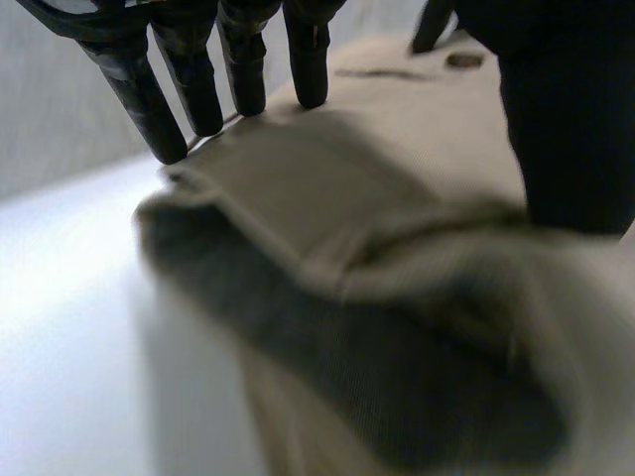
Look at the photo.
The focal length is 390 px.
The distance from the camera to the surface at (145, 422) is 30.8 centimetres.
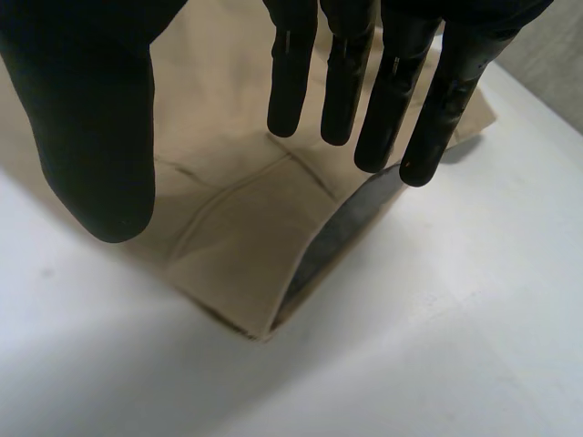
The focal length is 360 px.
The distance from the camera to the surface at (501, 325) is 20.3 centimetres.
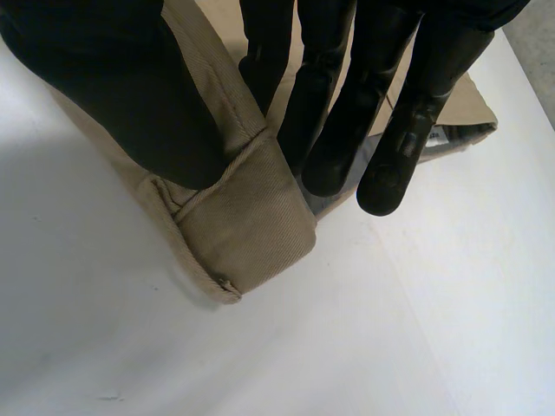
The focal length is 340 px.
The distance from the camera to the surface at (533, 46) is 55.5 centimetres.
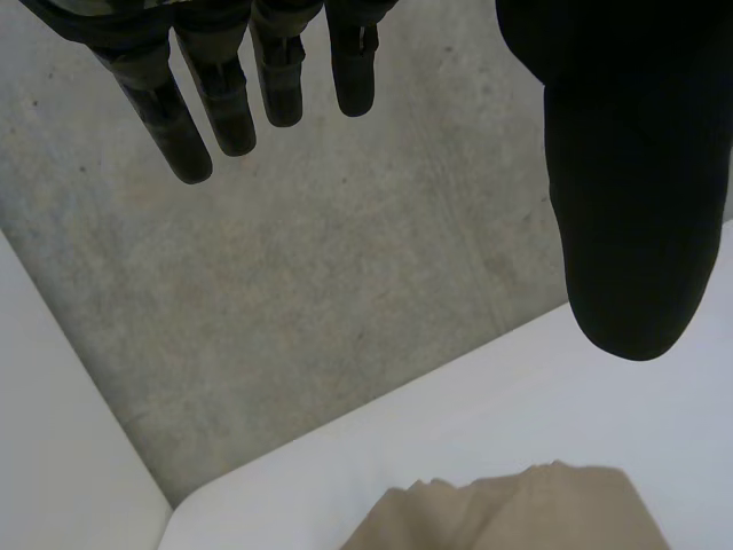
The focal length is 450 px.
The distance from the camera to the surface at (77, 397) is 57.0 centimetres.
